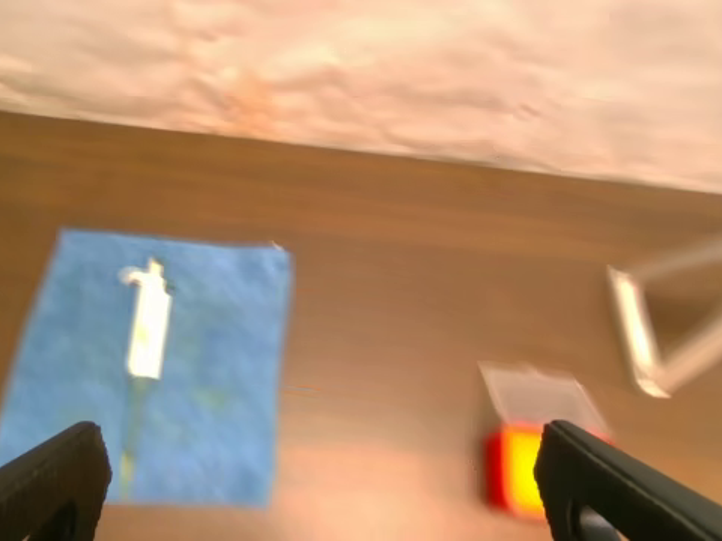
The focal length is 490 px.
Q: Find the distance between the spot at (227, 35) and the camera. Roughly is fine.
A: In camera coordinates, the spot at (227, 35) has a depth of 554 millimetres.
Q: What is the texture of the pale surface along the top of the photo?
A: It appears wrinkled and uneven.
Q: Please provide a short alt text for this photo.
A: A blurred view from above a brown table shows gripper fingers near several items, including a slender tool lying on a square of fabric.
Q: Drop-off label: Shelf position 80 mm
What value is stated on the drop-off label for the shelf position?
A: 80 mm
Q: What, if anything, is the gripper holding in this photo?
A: Nothing
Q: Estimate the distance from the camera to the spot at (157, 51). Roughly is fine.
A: From where the picture was taken, the spot at (157, 51) is about 569 millimetres away.
